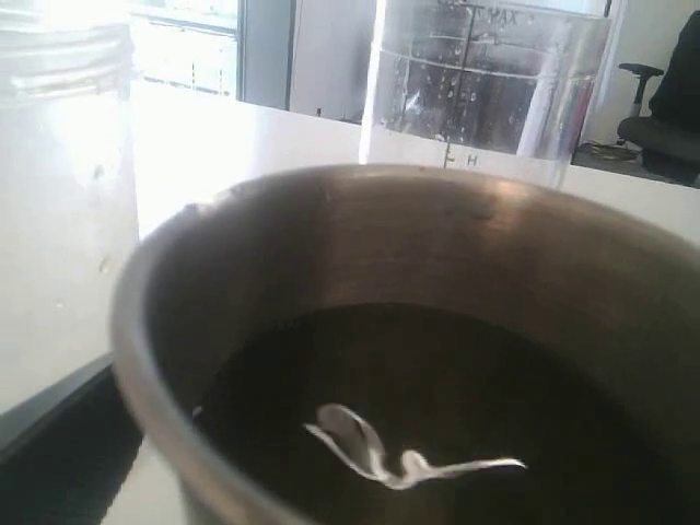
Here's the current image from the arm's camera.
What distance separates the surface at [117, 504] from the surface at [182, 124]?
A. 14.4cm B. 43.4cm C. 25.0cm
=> B. 43.4cm
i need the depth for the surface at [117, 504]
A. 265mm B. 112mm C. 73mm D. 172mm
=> D. 172mm
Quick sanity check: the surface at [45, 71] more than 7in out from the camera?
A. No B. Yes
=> A. No
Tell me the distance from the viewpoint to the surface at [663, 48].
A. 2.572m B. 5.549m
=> A. 2.572m
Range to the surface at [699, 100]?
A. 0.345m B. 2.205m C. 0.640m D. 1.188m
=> B. 2.205m
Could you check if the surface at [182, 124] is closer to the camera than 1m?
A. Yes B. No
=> A. Yes
